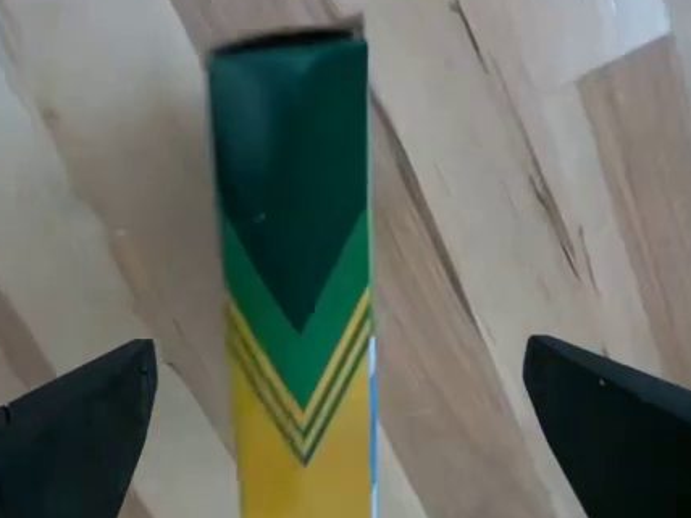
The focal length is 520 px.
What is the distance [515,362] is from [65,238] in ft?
0.53

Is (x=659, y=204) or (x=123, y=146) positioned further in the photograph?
(x=659, y=204)

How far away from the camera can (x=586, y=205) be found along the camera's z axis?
0.600ft

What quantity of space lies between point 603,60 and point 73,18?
0.16 meters

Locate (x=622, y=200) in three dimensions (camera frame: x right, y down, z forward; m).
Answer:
(0.092, -0.019, 0.184)

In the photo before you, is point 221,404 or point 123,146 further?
point 221,404

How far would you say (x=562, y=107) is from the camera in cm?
17.4

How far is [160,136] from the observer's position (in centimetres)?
15.8

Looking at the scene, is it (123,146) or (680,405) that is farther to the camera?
(123,146)

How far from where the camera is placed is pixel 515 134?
0.17 metres

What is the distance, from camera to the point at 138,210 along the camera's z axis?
16.2 cm

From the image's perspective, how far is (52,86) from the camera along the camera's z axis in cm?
15.0

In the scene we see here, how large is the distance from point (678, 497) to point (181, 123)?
0.15 m

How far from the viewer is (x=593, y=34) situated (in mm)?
169

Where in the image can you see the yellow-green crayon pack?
(293, 268)

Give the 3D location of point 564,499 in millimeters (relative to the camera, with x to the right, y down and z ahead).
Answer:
(85, 95, 211)

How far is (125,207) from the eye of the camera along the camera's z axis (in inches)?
6.36

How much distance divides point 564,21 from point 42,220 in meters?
0.17
